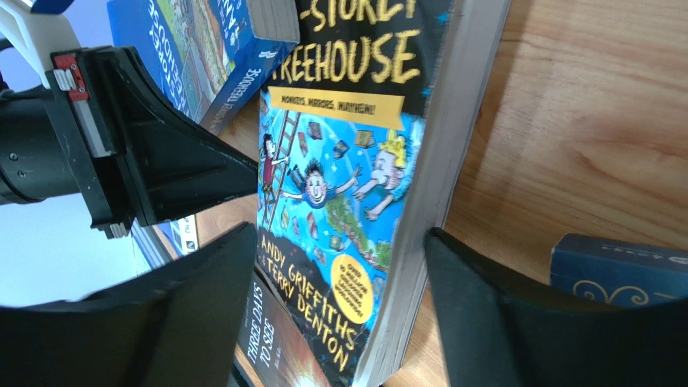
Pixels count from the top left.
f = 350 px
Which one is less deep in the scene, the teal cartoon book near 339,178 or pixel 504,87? pixel 504,87
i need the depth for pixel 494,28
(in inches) 4.6
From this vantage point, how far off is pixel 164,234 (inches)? 19.7
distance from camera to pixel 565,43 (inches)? 4.2
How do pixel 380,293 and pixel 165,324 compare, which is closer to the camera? pixel 165,324
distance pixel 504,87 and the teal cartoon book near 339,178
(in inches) 3.0
